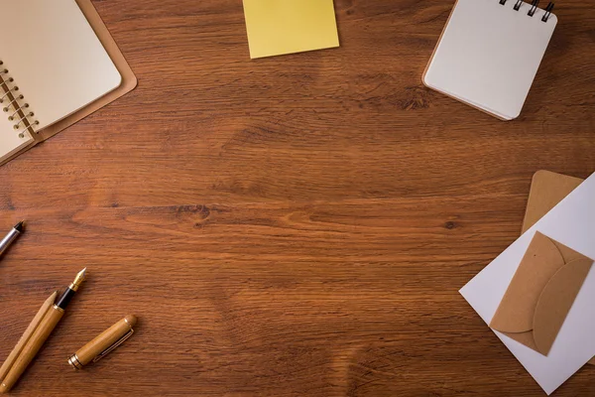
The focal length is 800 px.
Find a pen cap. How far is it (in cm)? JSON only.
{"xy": [104, 342], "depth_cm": 65.9}
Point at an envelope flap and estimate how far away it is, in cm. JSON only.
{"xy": [528, 286], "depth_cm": 66.1}
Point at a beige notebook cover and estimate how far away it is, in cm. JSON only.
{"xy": [547, 197], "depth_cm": 66.5}
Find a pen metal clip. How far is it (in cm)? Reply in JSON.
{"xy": [114, 345], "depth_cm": 66.5}
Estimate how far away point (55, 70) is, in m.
0.674
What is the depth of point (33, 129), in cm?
67.6
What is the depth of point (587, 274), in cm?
65.6
